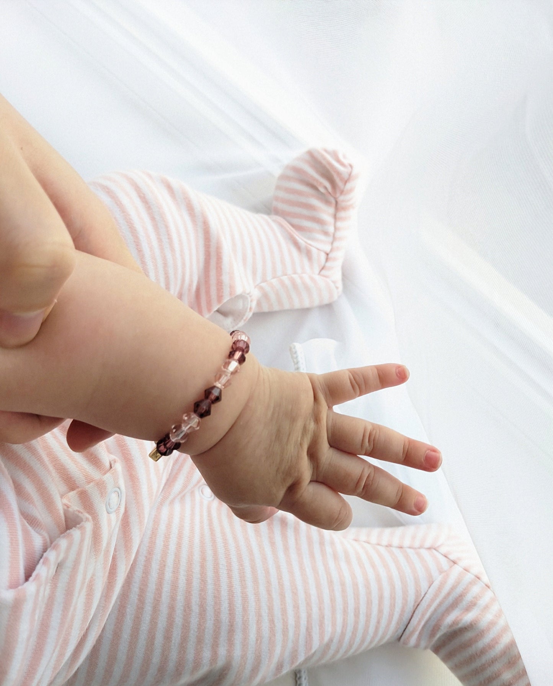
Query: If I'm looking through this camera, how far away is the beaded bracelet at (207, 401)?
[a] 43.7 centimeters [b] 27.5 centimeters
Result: b
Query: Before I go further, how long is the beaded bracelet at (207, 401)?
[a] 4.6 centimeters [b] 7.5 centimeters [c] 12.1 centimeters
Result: a
